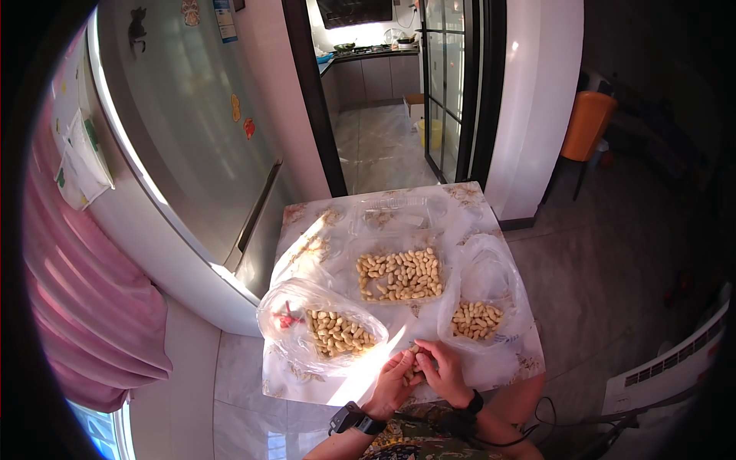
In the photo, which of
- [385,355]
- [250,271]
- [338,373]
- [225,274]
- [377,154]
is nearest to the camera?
[338,373]

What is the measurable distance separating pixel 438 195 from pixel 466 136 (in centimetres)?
51.0

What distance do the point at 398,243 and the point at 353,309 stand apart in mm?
235

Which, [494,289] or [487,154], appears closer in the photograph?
[494,289]

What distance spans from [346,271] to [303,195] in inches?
23.49

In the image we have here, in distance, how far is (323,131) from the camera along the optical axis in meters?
0.873

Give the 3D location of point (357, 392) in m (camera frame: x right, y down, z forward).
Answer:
(-0.047, 0.330, 0.377)

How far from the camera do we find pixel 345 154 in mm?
1962

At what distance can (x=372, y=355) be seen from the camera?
416 mm

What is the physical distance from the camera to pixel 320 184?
3.380ft

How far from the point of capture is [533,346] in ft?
1.234

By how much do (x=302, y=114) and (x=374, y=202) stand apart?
1.518 feet

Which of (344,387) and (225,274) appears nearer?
(344,387)

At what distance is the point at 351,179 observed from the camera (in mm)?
1727

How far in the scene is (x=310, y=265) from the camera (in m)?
0.518

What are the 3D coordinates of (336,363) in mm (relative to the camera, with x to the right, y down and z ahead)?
(-85, 261, 384)

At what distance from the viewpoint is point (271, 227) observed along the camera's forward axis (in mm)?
670

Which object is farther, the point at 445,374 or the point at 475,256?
the point at 475,256

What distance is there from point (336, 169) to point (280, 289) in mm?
737

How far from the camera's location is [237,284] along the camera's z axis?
1.675 feet

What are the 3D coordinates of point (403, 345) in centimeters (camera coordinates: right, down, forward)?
(4.7, 25.0, 44.1)

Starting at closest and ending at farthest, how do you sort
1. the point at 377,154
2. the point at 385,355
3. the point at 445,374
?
1. the point at 445,374
2. the point at 385,355
3. the point at 377,154

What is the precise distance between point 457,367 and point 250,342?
1.086 m
